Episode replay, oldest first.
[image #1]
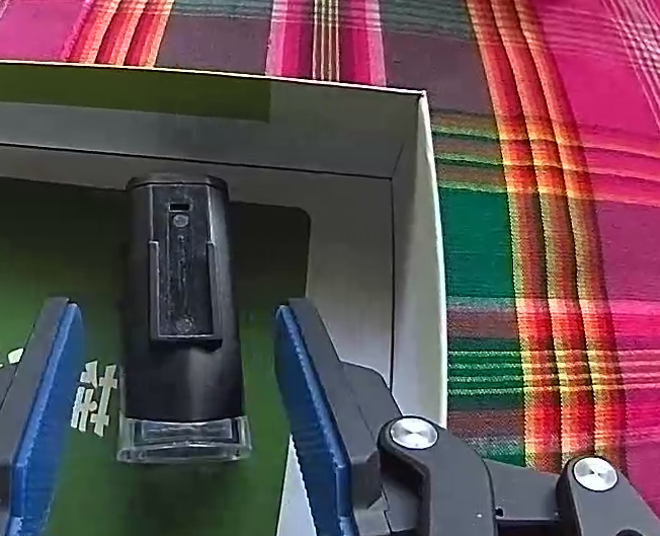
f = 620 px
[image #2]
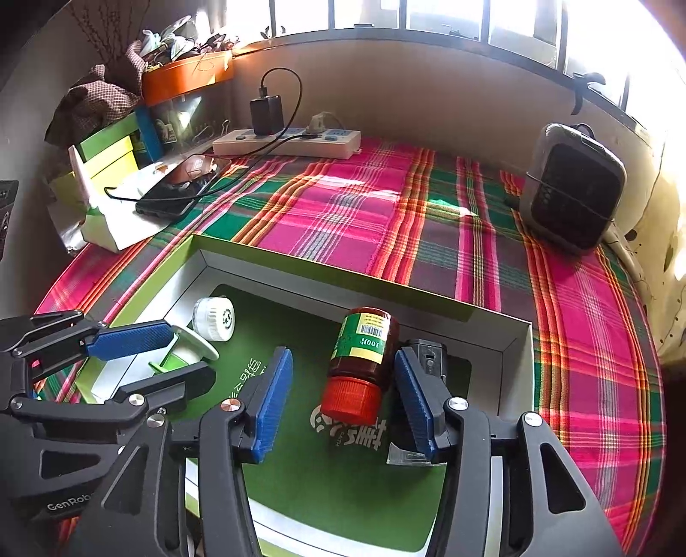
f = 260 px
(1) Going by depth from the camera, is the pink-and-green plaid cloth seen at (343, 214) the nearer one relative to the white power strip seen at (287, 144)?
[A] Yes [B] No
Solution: A
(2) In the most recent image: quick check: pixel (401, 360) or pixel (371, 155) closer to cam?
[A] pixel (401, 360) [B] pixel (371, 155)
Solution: A
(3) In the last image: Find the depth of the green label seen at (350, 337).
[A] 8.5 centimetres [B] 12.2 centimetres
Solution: B
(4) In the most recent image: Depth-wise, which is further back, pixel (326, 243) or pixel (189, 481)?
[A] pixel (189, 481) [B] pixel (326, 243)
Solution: B
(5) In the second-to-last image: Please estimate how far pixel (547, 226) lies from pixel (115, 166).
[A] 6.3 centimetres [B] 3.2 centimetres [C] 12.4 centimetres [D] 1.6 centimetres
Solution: C
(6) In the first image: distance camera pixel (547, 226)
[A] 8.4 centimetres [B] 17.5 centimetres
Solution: B
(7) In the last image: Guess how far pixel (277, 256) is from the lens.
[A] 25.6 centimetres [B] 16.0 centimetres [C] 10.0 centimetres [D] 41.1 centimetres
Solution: B
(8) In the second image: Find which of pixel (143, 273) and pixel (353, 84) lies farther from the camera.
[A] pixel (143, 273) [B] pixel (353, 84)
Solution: B
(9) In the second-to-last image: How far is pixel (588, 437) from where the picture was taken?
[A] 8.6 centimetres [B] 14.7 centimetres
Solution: B
